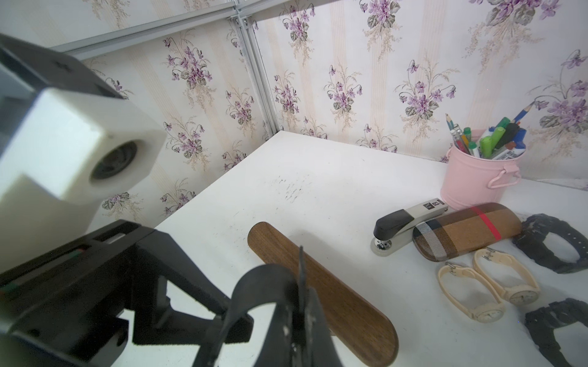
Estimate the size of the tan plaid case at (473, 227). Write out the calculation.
Physical size ≈ 15.9 cm
Opposite edges: (416, 246), (515, 214)
Apparent size = √((515 − 416)² + (246 − 214)²) = 104 px
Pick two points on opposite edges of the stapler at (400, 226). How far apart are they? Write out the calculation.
Physical size ≈ 14.7 cm
Opposite edges: (370, 244), (443, 202)
Apparent size = √((443 − 370)² + (244 − 202)²) = 84 px
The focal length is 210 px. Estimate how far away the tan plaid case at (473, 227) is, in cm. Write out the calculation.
Depth = focal length × physical size / apparent size = 210 × 15.9 / 104 = 32.1 cm
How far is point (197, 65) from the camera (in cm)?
60.9
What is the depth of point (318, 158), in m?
0.628
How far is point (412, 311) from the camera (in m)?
0.295
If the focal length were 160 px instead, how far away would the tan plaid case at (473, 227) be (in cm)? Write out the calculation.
Depth = focal length × physical size / apparent size = 160 × 15.9 / 104 = 24.5 cm
